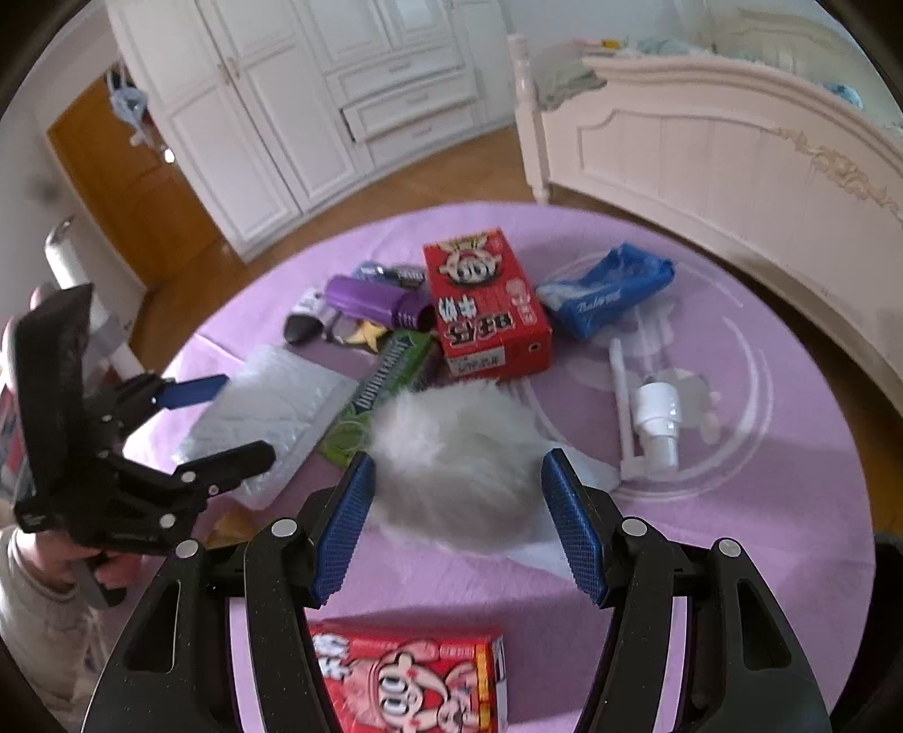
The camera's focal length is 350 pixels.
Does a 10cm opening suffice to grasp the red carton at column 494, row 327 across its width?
Yes.
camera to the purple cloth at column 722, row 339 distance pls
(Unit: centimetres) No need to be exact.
The camera is separated from the purple cloth at column 722, row 339 by 15cm.
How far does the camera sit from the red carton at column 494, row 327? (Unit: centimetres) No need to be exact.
The red carton at column 494, row 327 lies at roughly 16cm from the camera.
